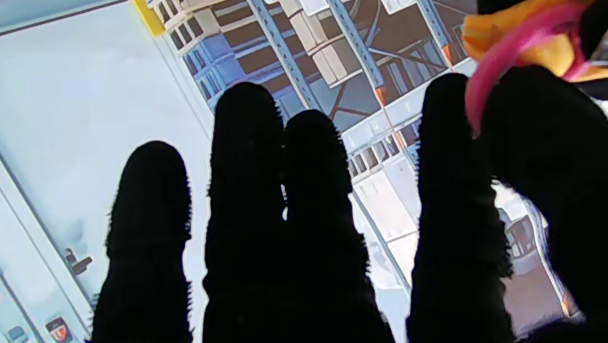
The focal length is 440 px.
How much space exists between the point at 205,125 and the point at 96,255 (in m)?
0.152

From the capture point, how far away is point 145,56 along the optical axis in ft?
1.401

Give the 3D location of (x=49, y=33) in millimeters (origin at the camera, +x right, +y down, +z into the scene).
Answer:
(-225, -123, 394)

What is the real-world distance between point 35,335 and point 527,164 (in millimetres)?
424

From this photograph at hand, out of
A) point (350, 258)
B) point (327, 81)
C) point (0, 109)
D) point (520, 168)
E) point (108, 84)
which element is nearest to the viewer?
point (520, 168)

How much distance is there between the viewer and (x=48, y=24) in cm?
39.3

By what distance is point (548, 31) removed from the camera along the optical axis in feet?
0.300

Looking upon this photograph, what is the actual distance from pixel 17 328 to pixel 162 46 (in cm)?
27.0

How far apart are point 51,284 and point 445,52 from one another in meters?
0.532

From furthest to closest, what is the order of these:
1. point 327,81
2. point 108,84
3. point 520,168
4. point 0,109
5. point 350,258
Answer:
1. point 327,81
2. point 108,84
3. point 0,109
4. point 350,258
5. point 520,168

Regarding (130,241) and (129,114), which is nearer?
(130,241)

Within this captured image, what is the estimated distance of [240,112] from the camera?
0.349 feet

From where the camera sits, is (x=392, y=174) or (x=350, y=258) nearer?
(x=350, y=258)

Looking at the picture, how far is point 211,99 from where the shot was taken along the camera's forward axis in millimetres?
453

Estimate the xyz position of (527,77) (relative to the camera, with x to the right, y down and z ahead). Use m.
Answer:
(0.044, -0.019, 0.083)

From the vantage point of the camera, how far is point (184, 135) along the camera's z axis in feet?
1.442

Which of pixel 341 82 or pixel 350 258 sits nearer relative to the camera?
pixel 350 258

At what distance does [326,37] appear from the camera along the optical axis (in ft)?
1.696

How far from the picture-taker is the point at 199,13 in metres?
0.451

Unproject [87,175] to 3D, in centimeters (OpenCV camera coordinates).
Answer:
(-19.1, 0.3, 40.3)

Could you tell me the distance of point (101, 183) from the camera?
408mm

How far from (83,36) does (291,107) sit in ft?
0.698

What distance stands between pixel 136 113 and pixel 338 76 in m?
0.230
